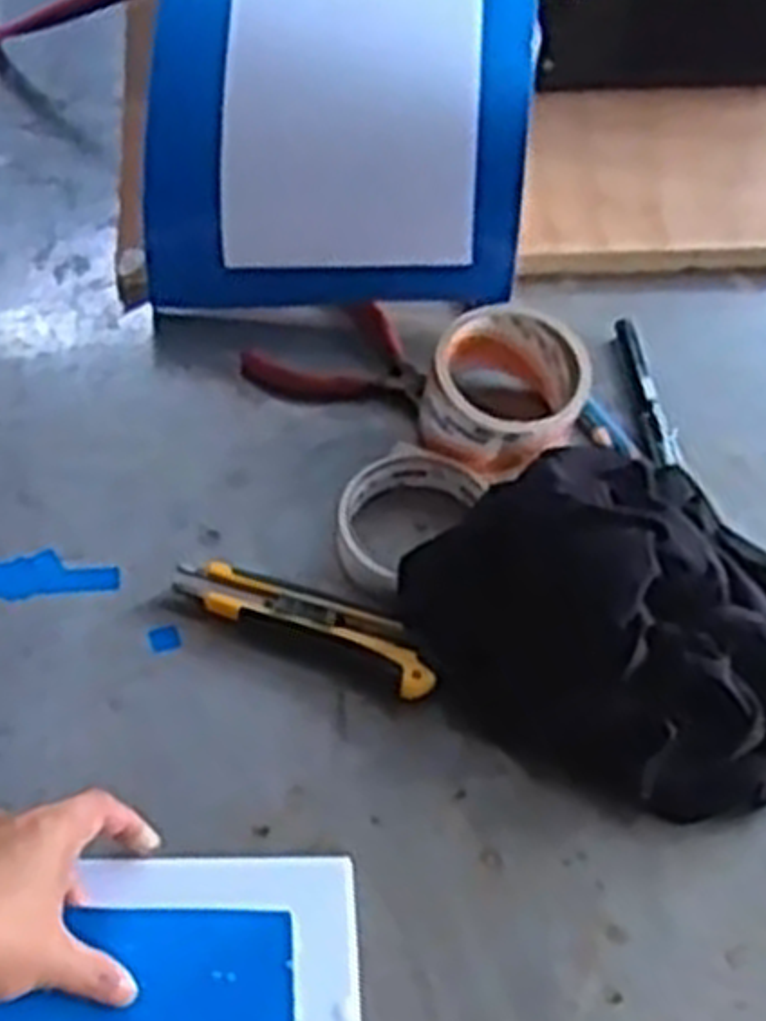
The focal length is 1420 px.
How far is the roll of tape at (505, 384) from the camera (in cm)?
80.7
